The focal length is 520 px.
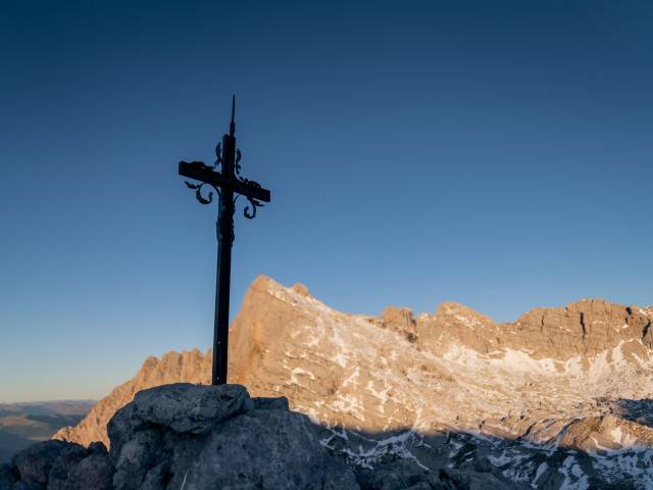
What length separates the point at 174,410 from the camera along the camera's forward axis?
1185cm

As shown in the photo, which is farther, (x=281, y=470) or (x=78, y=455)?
(x=78, y=455)

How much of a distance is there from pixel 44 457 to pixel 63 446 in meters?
0.62

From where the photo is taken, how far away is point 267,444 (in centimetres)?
1150

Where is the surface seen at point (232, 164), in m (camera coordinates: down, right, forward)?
(-2.39, -2.82, 15.41)

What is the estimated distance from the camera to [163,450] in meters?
12.3

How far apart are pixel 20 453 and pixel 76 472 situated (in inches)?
80.2

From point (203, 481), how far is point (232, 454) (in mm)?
765

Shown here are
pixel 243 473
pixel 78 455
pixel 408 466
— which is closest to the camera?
pixel 243 473

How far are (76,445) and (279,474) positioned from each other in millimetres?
6347

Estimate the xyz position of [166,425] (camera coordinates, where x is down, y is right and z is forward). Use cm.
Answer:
(418, -371, 1197)

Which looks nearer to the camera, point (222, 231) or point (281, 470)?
point (281, 470)

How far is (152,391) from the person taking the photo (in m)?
12.8

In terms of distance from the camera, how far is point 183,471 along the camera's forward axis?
1142 centimetres

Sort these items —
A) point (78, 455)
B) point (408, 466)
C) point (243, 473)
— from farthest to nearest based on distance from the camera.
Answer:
point (408, 466) → point (78, 455) → point (243, 473)

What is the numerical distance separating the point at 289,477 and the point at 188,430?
2523mm

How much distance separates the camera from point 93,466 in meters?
12.4

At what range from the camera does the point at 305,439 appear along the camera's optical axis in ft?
39.2

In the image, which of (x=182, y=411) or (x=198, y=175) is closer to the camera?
(x=182, y=411)

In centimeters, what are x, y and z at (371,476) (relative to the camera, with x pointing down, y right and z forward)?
(662, 130, 1475)

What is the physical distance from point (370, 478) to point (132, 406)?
6895 mm

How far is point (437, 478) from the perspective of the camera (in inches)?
581

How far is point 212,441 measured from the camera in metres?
11.5
